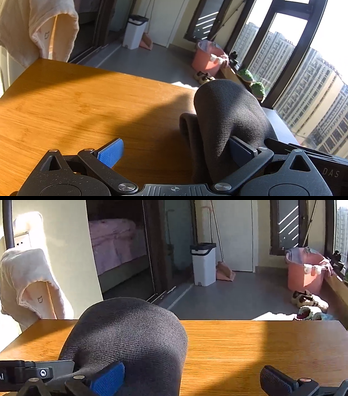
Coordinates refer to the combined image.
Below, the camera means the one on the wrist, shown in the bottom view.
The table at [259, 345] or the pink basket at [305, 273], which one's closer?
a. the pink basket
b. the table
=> b
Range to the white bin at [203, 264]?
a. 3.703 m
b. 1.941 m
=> b
